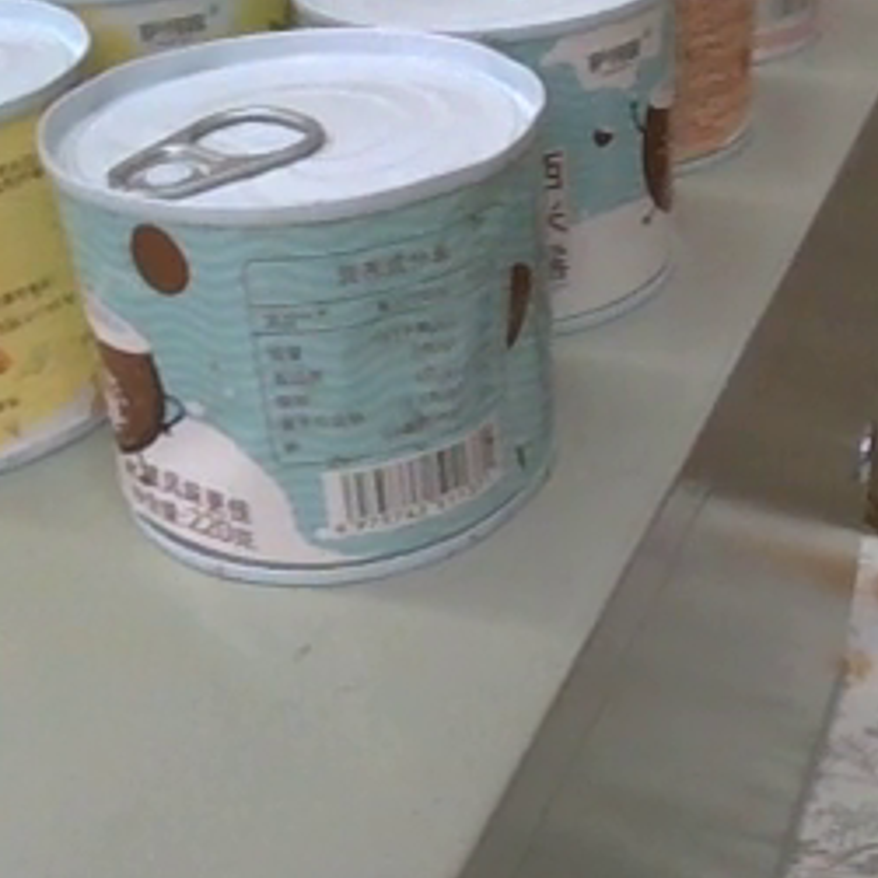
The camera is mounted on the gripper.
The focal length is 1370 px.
the teal tin at 306,302_width (centimetres) = 6.7
camera depth of the teal tin at 306,302 (centimetres) = 18.3
